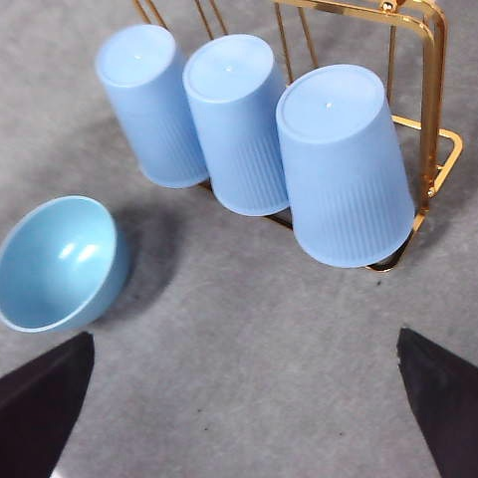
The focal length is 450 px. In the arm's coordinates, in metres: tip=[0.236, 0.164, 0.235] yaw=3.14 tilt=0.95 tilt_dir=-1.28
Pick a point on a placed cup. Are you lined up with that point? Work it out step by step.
Placed cup: at (232, 79)
Going straight down, the gripper lands at: (363, 435)
Gap right in the image ≈ -0.031 m
Gap up in the image ≈ 0.175 m
Image right, in the arm's axes = (cos(yaw), sin(yaw)) = (cos(3.14), sin(3.14)) = (-1.000, 0.002)
Image up, in the arm's axes = (-sin(yaw), cos(yaw)) = (-0.002, -1.000)
Move = gap right · image right + gap up · image up = -0.031 · (-1.000, 0.002) + 0.175 · (-0.002, -1.000) = (0.031, -0.175) m
Target = tip + move = (0.236, 0.164) + (0.031, -0.175) = (0.267, -0.011) m
Distance to move = √(0.031² + (-0.175)²) = 0.178 m
Lined up (within 0.02 m)? 0.178 ≥ 0.02, so no
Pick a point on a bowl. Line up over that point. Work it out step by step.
Bowl: at (62, 261)
Going straight down, the gripper lands at: (363, 435)
Gap right in the image ≈ -0.254 m
Gap up in the image ≈ 0.154 m
Image right, in the arm's axes = (cos(yaw), sin(yaw)) = (cos(3.14), sin(3.14)) = (-1.000, 0.002)
Image up, in the arm's axes = (-sin(yaw), cos(yaw)) = (-0.002, -1.000)
Move = gap right · image right + gap up · image up = -0.254 · (-1.000, 0.002) + 0.154 · (-0.002, -1.000) = (0.254, -0.155) m
Target = tip + move = (0.236, 0.164) + (0.254, -0.155) = (0.490, 0.009) m
Distance to move = √(0.254² + (-0.155)²) = 0.298 m
Already lined up (within 0.02 m)? 0.298 ≥ 0.02, so no
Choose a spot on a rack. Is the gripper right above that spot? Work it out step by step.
Rack: at (411, 19)
Going straight down, the gripper lands at: (363, 435)
Gap right in the image ≈ 0.066 m
Gap up in the image ≈ 0.152 m
Image right, in the arm's axes = (cos(yaw), sin(yaw)) = (cos(3.14), sin(3.14)) = (-1.000, 0.002)
Image up, in the arm's axes = (-sin(yaw), cos(yaw)) = (-0.002, -1.000)
Move = gap right · image right + gap up · image up = 0.066 · (-1.000, 0.002) + 0.152 · (-0.002, -1.000) = (-0.066, -0.152) m
Target = tip + move = (0.236, 0.164) + (-0.066, -0.152) = (0.170, 0.012) m
Distance to move = √((-0.066)² + (-0.152)²) = 0.166 m
Lined up (within 0.02 m)? 0.166 ≥ 0.02, so no
